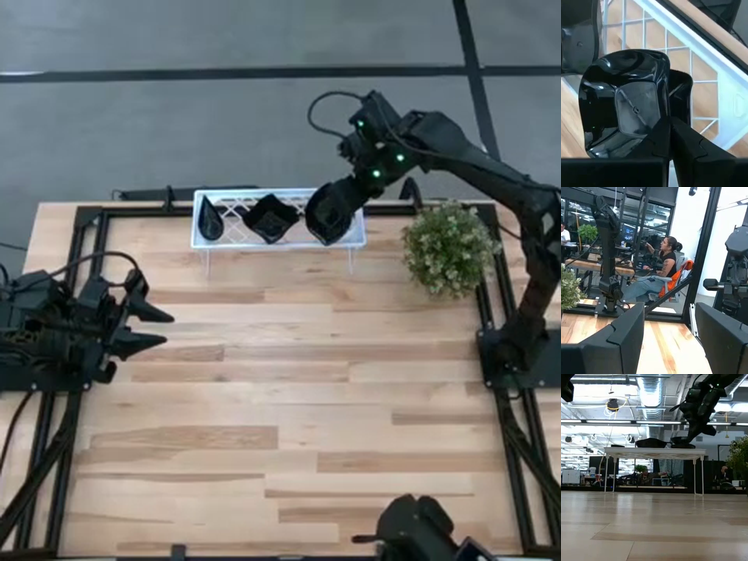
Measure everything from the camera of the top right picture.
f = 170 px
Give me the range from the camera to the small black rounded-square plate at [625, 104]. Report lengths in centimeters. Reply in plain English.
The camera sees the small black rounded-square plate at [625, 104] at a depth of 11.9 centimeters.
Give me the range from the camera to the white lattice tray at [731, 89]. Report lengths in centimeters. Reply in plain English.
The distance between the lens and the white lattice tray at [731, 89] is 16.1 centimeters.
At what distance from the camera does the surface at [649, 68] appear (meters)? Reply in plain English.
The z-distance from the camera to the surface at [649, 68] is 0.115 meters.
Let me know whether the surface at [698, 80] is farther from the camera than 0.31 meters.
Nope.
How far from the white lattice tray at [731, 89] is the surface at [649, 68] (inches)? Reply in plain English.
The 3D distance between the surface at [649, 68] and the white lattice tray at [731, 89] comes to 3.5 inches.
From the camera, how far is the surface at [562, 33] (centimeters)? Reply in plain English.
The surface at [562, 33] has a depth from the camera of 20.1 centimeters.
